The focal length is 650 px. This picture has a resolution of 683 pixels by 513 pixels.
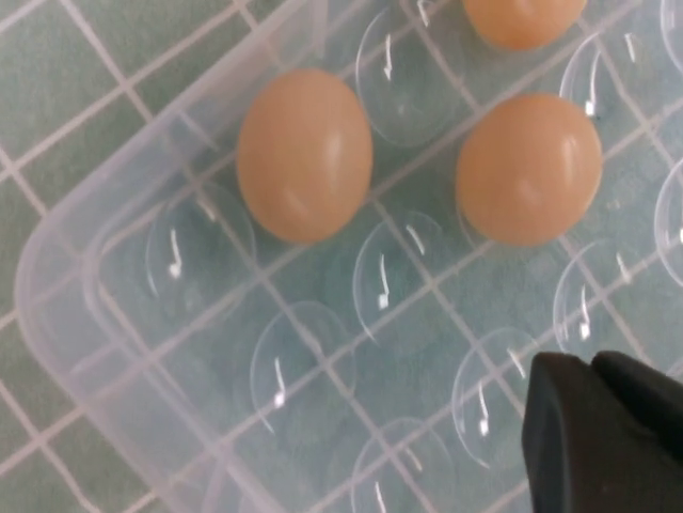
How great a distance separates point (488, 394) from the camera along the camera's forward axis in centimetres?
23.1

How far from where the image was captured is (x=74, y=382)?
228mm

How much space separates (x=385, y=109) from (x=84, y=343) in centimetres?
13.2

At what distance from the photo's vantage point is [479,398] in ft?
0.759

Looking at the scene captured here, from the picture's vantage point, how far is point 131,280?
22.5cm

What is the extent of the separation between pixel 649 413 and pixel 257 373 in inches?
6.17

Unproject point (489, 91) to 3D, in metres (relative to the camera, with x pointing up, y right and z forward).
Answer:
(0.060, 0.051, 0.227)

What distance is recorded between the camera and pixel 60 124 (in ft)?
0.732

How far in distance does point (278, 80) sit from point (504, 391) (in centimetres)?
13.1

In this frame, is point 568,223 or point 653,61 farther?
point 653,61

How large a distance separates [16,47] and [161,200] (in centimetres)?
7.1

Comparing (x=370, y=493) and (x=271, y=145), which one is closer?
(x=271, y=145)

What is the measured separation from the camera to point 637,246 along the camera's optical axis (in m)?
0.231

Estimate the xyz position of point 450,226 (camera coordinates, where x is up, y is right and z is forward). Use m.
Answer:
(0.013, 0.038, 0.229)

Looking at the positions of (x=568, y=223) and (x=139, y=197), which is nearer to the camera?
(x=568, y=223)

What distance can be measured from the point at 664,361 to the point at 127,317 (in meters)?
0.189

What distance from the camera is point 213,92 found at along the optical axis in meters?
0.224

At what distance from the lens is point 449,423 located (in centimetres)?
23.1

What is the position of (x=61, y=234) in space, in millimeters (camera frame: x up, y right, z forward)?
(10, -97, 224)

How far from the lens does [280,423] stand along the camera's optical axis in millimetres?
229

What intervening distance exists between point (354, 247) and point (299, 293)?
2.5 centimetres
